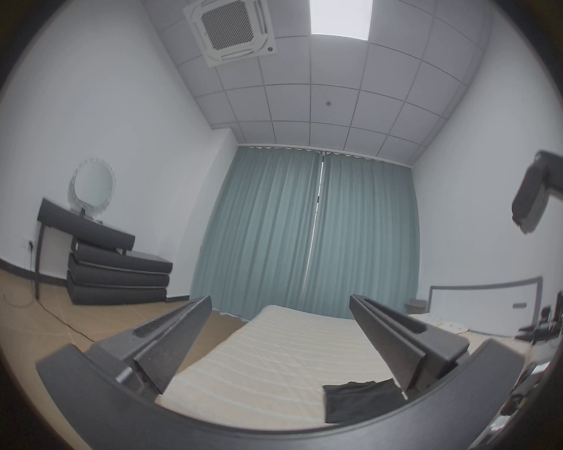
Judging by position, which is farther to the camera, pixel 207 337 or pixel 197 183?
pixel 197 183

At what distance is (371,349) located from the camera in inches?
27.22

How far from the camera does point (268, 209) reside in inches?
90.88

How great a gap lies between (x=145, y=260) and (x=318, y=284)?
2.131 meters

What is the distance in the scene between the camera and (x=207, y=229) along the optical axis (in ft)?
7.710

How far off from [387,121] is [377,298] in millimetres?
2426

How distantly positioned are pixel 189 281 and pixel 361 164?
3.394 meters

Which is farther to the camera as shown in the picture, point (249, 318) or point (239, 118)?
point (239, 118)

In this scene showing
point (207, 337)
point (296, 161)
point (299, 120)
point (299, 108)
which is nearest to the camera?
point (207, 337)

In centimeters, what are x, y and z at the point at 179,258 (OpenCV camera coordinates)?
(-139.3, 45.7, 184.1)

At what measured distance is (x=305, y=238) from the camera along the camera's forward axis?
6.863ft

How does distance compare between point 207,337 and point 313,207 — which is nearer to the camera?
point 207,337

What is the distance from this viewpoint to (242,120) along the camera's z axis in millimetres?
2200

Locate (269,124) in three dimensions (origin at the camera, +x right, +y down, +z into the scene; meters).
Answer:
(-0.190, -1.650, 2.196)

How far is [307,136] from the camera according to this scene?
7.602 ft

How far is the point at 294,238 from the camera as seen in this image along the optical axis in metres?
2.111

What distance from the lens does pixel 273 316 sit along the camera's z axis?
121.5cm

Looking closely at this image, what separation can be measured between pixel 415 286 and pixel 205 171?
3.581m

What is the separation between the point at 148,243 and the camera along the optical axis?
1.594 m

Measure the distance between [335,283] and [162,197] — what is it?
2.587 meters

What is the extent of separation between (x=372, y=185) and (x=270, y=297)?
7.549 feet

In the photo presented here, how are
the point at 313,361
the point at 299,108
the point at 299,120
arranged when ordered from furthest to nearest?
the point at 299,120
the point at 299,108
the point at 313,361

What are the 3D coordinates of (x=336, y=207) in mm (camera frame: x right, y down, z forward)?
(820, -263, 2157)
